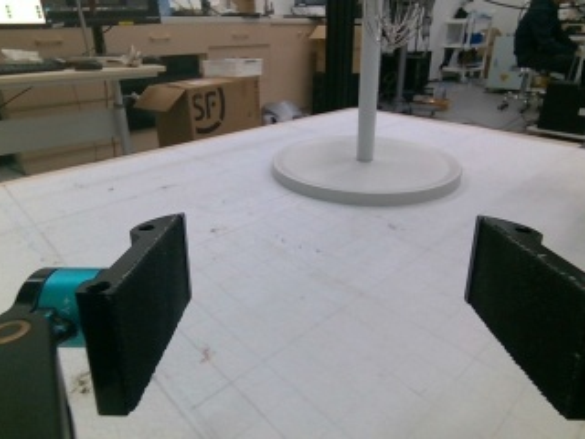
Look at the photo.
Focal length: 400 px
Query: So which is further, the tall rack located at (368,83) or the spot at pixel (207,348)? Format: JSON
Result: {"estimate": "tall rack located at (368,83)"}
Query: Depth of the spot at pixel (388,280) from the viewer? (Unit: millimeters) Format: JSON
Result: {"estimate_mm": 261}
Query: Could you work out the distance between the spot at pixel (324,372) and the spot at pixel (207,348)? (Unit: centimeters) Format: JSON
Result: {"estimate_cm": 6.2}
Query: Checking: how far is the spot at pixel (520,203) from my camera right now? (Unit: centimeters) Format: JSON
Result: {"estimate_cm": 37.1}
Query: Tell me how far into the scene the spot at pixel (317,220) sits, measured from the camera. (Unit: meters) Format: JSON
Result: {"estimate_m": 0.342}
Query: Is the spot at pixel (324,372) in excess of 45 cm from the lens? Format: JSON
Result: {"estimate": false}
